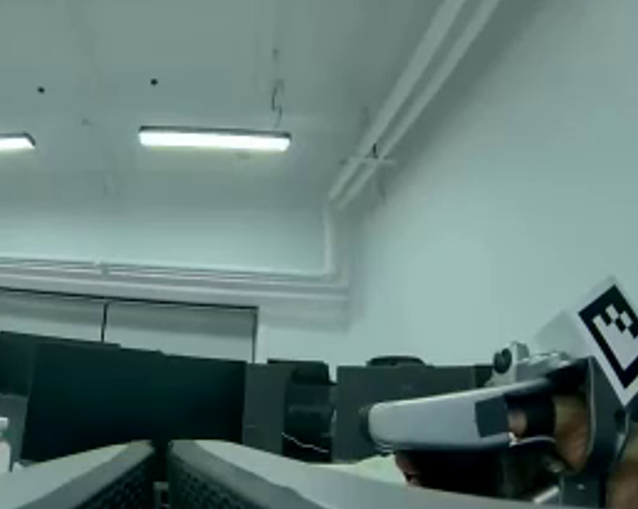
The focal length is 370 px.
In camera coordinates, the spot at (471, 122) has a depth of 252 cm.
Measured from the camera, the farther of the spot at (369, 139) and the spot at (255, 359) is the spot at (255, 359).
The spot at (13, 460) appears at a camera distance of 71 cm.
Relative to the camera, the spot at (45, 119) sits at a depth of 277 cm.
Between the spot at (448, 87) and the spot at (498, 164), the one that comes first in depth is the spot at (498, 164).
